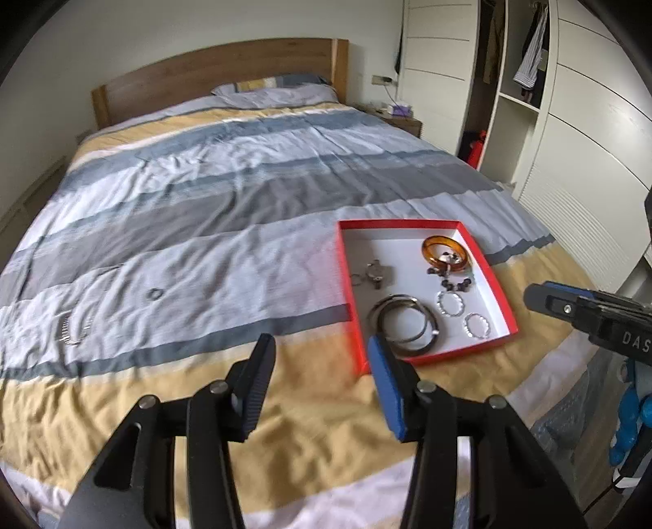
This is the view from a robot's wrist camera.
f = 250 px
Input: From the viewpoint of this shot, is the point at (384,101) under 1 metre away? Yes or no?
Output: No.
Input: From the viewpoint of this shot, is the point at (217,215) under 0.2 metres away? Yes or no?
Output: No.
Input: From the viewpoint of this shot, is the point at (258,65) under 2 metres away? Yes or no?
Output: Yes.
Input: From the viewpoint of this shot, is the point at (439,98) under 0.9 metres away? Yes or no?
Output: No.
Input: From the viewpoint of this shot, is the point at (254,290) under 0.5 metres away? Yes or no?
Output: Yes.
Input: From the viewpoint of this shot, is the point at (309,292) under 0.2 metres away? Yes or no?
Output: No.
